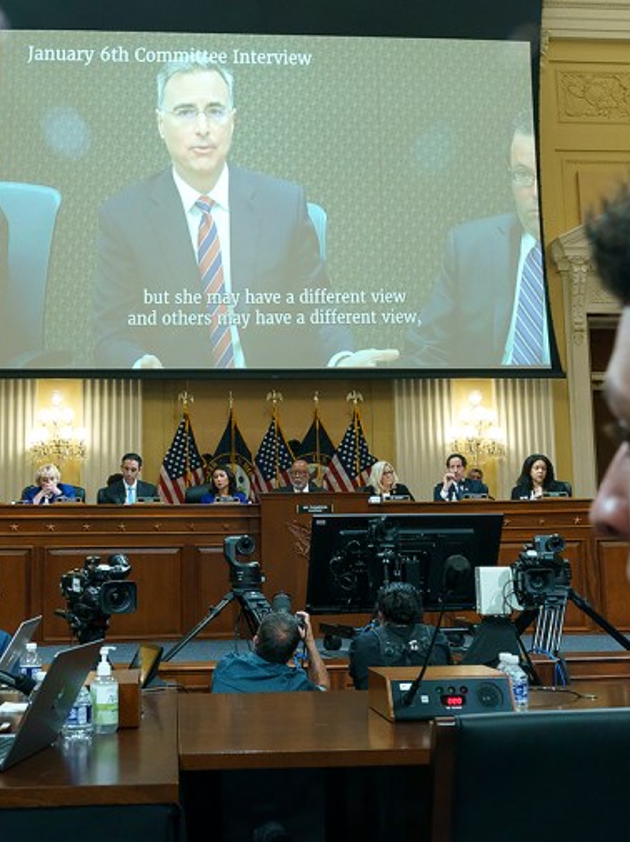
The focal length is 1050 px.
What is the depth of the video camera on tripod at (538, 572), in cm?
413.7
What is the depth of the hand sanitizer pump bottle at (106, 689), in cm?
297.7
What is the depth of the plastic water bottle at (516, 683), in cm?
328.9
